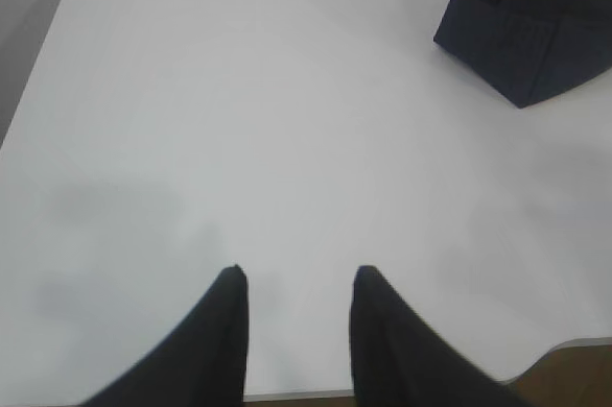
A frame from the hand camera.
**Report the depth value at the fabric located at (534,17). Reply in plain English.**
Roughly 43.0 cm.

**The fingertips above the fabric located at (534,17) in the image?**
No.

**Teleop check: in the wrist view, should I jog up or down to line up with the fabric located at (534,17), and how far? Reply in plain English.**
Shift 3.8 cm up to line up.

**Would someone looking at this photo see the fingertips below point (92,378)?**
No.

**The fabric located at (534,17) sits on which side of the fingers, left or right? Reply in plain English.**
Right!

